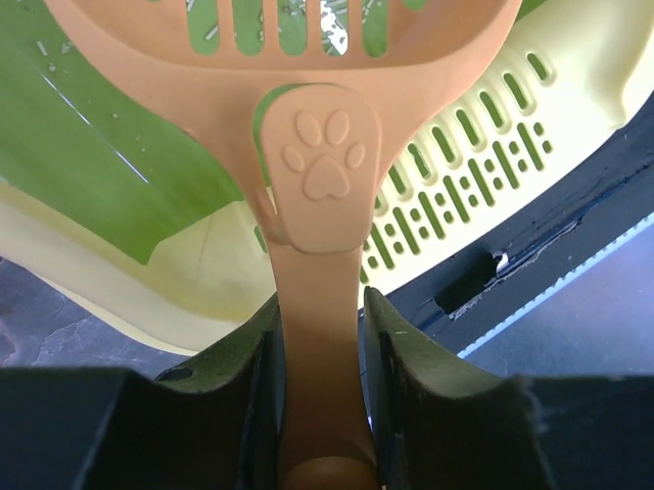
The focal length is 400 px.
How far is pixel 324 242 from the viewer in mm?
90

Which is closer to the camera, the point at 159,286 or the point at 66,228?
the point at 66,228

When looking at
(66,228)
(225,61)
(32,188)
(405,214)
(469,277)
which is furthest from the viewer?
(469,277)

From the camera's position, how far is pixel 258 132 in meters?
0.089

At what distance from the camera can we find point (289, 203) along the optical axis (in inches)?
3.36

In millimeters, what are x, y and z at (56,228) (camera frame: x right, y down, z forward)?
(-79, -5, 113)

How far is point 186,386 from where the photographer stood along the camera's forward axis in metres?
0.063

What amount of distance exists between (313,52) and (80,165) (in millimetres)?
174

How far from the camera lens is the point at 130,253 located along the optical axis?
13.8 cm

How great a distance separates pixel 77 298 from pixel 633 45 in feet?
0.764

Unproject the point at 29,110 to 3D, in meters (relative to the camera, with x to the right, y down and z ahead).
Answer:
(-0.143, -0.064, 0.187)

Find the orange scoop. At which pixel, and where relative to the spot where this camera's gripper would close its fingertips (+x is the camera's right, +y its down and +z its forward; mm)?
[319, 174], offset (-1, -34, -66)

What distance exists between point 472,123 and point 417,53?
90 mm

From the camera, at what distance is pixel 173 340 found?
6.22 inches

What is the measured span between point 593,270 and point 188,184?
1.157 feet

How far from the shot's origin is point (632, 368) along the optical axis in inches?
18.20

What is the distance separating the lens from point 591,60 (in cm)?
15.8

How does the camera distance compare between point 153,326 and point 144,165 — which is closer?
point 153,326
